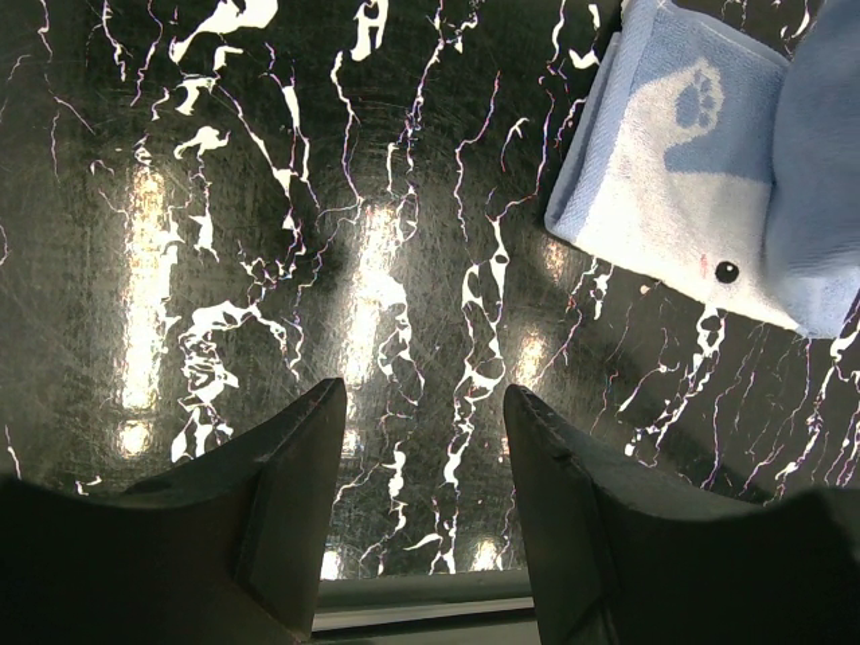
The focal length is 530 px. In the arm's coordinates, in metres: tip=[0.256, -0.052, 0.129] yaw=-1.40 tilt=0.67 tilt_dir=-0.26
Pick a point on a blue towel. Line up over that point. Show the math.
Blue towel: pixel (813, 215)
Where the gripper would land: (350, 303)
Offset right in the picture ≈ 0.241 m
Offset up in the picture ≈ 0.046 m
Picture right, in the arm's axes = (cos(yaw), sin(yaw)) = (cos(-1.40), sin(-1.40)) = (0.170, -0.985)
Picture up, in the arm's axes = (-sin(yaw), cos(yaw)) = (0.985, 0.170)
Move = offset right × picture right + offset up × picture up = 0.241 × (0.170, -0.985) + 0.046 × (0.985, 0.170) = (0.086, -0.230) m
New position = tip + move = (0.256, -0.052) + (0.086, -0.230) = (0.342, -0.282) m
Length of the move = √(0.086² + (-0.230)²) = 0.246 m
Lined up to begin with (within 0.02 m)? 0.246 ≥ 0.02, so no
